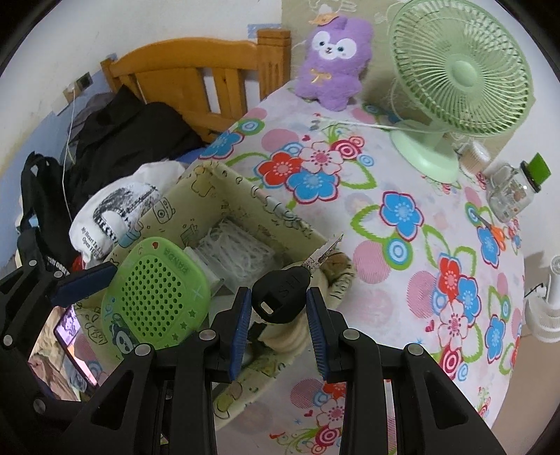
Q1. What is the depth value of the flowered tablecloth located at column 403, row 252, in mm?
A1. 252

Q2. i need the depth for the box located at column 196, row 191
Report lengths in mm.
A2. 180

Q3. Any idea how far the purple plush located at column 333, row 67 is from the surface at column 305, row 254, in mm?
A3. 365

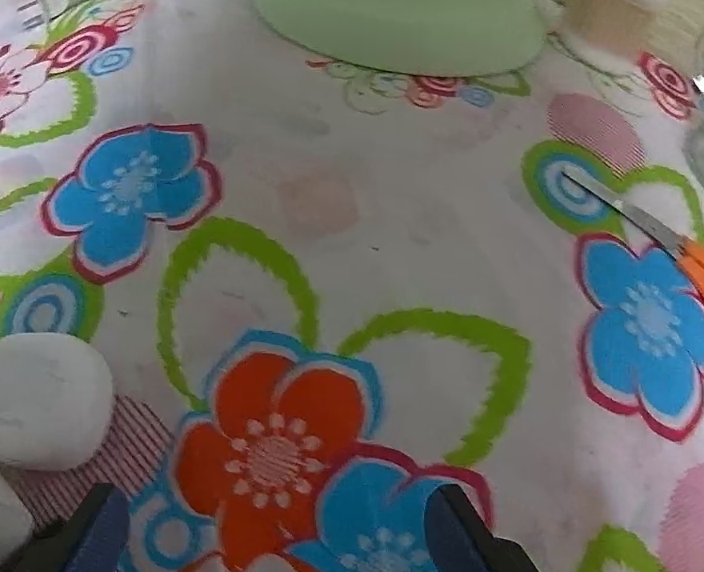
Q4. What is the depth value of the surface at column 388, row 306, in mm?
A4. 169

Q5. i need the depth for the surface at column 675, row 264
Report lengths in mm.
A5. 191

Q6. Any idea how far the surface at column 388, row 306 is from the surface at column 628, row 483, in mm?
A6. 108

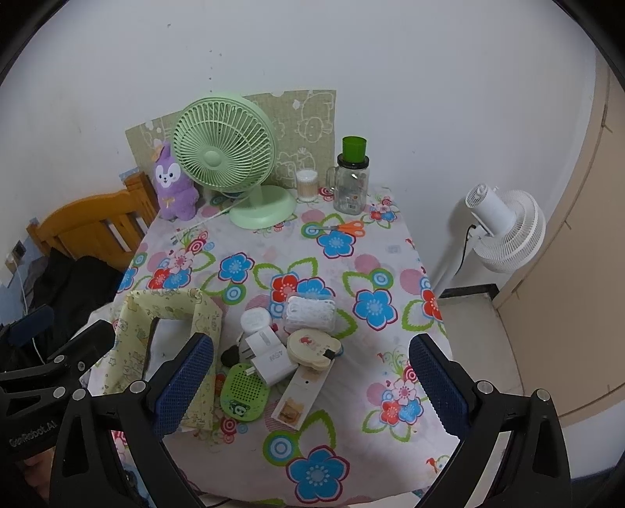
Q7. What is the depth value of the white plug adapter located at column 270, row 356, in mm?
A7. 334

Q8. i need the depth for the cream round case located at column 312, row 345
Report lengths in mm.
A8. 349

Q9. Any idea how far the white plug adapter located at column 270, row 356 is from the cream round case located at column 312, row 345, in mm?
A9. 66

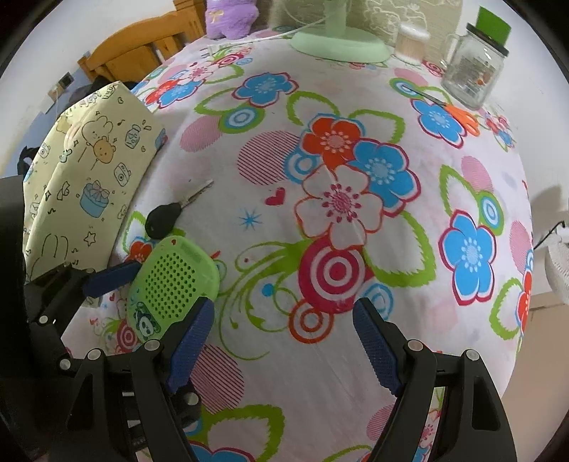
Q10. What is the depth value of the case located at column 174, row 280, in mm?
A10. 149

Q11. i need the depth for the surface at column 115, row 220
Report lengths in mm.
A11. 162

Q12. Any idea how far the case located at column 174, row 280 is from the key located at column 164, row 220, in mm?
A12. 56

